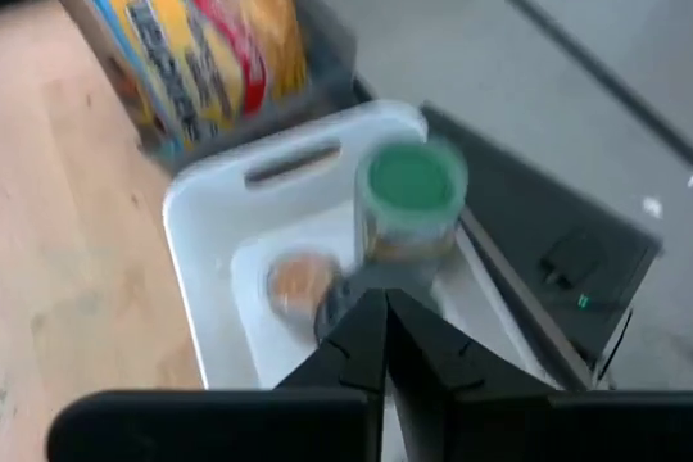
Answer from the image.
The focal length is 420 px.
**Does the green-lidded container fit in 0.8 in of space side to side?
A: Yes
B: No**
B

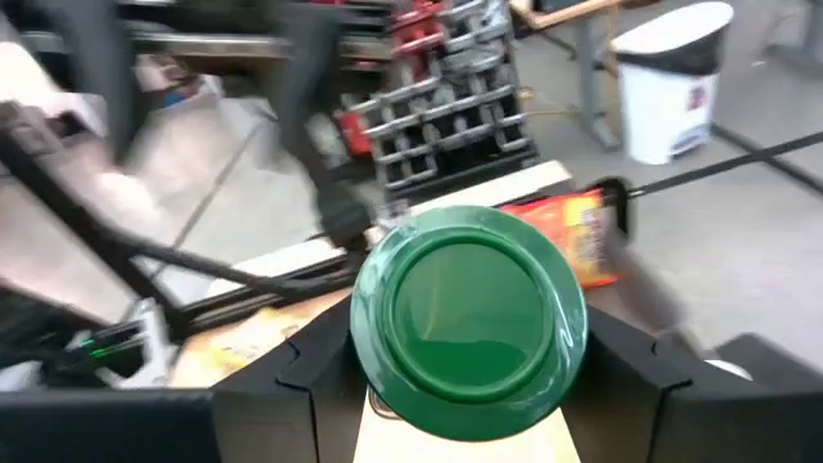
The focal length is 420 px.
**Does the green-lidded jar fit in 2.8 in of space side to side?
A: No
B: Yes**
B

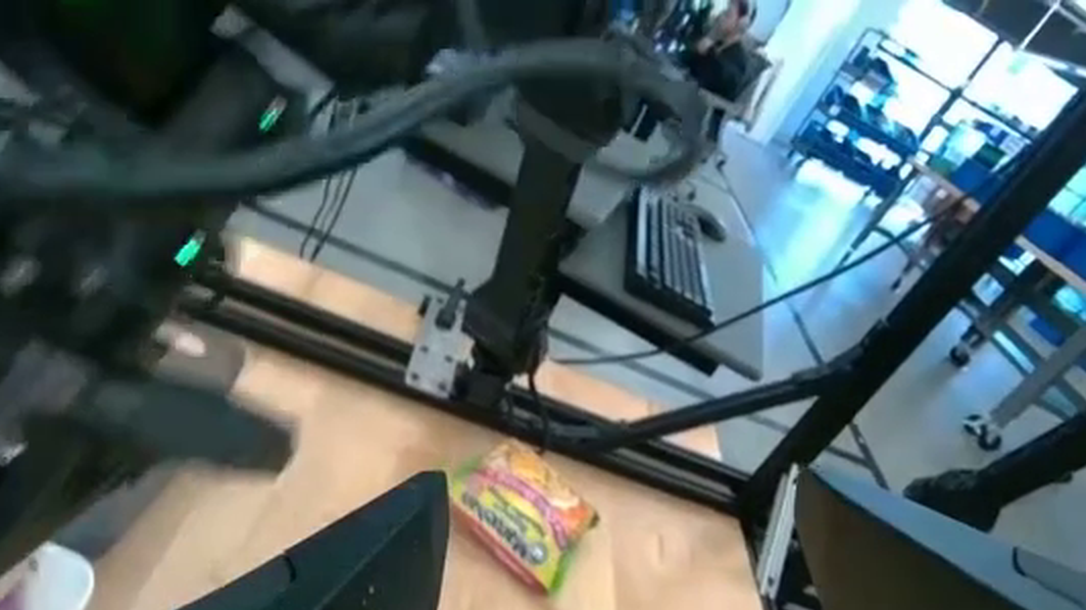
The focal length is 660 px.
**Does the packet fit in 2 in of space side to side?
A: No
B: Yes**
A

